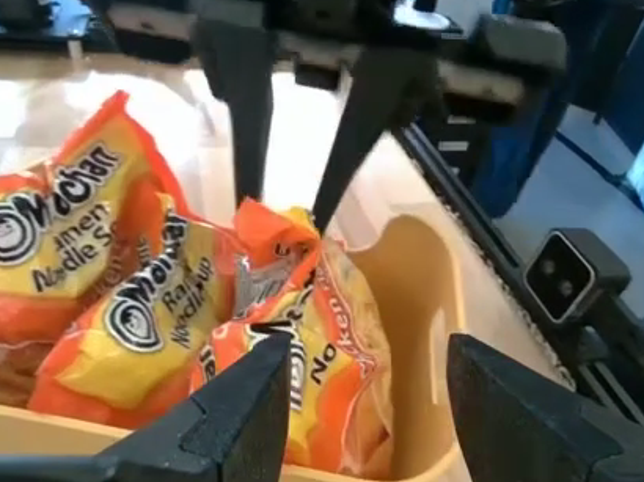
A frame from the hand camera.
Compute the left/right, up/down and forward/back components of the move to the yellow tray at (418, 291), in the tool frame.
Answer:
3.5 cm right, then 3.6 cm down, then 12.0 cm forward.
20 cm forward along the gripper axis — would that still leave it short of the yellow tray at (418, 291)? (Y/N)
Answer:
N.
